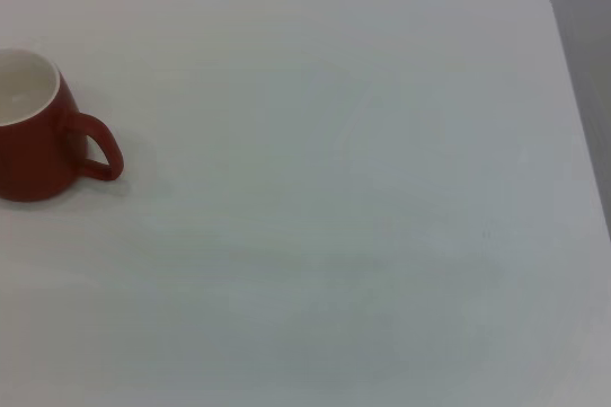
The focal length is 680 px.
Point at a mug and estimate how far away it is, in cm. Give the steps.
Pixel: (14, 123)
Edge pixels: (9, 48), (52, 197)
Size in the image = √((52 - 9)² + (197 - 48)²) = 155 px
Physical size ≈ 11.1 cm
Depth = focal length · physical size / size in the image = 680 · 11.1 / 155 = 48.7 cm
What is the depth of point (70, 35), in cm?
64.2
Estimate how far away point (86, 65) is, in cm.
62.5
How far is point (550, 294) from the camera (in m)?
0.537
